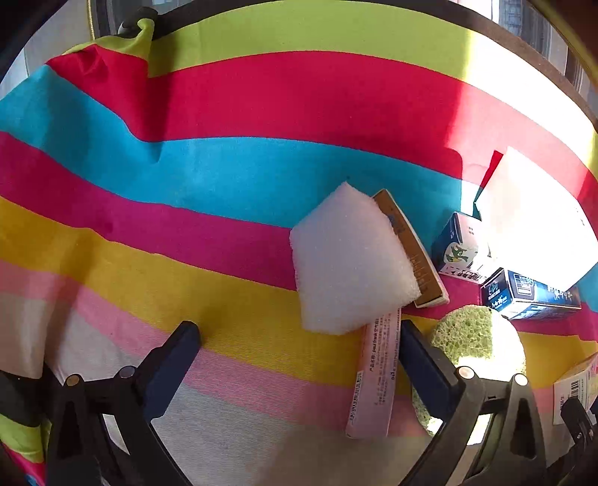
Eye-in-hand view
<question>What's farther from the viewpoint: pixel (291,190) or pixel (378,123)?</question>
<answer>Pixel (291,190).</answer>
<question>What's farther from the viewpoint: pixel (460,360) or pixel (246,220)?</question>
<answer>Pixel (246,220).</answer>
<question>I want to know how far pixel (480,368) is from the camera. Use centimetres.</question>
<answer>Roughly 7.7cm.</answer>
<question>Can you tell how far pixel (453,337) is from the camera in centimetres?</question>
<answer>Roughly 8.7cm.</answer>
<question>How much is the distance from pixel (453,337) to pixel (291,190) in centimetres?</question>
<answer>Roughly 13.0cm.</answer>
